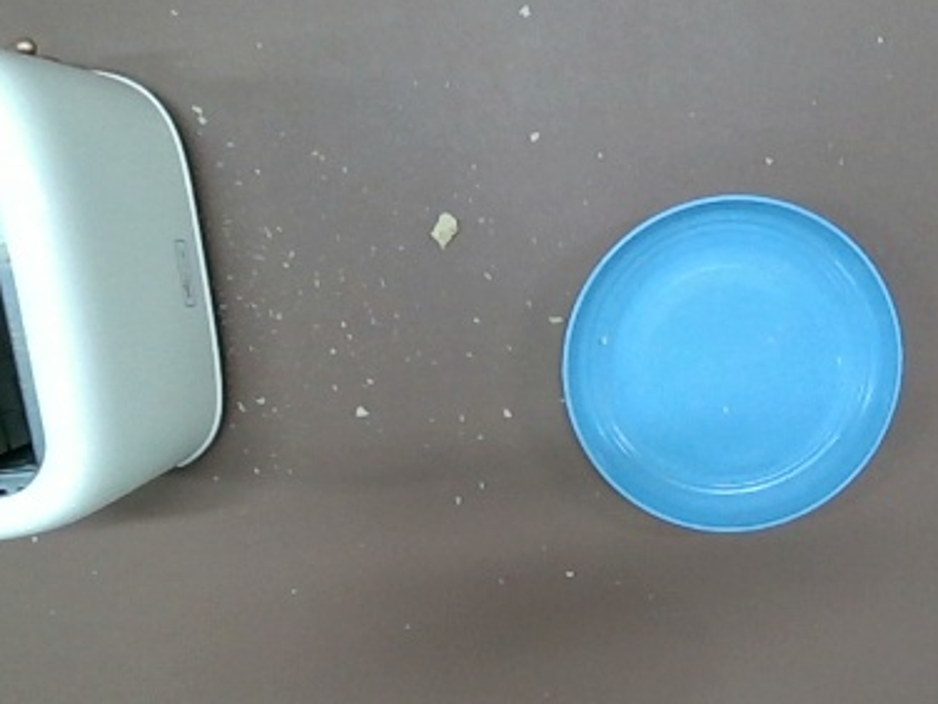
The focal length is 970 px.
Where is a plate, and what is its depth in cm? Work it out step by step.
Pixel: (734, 340)
Endpoints: (565, 363), (901, 363)
Size in the image = 901 − 565 = 336 px
True size ≈ 19.7 cm
Depth = focal length × true size ÷ size in the image = 970 × 19.7 ÷ 336 = 56.9 cm
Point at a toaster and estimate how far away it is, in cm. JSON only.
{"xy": [28, 185], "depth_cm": 41.0}
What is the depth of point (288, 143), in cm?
56.0
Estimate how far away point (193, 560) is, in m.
0.607
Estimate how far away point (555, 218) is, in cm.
56.9
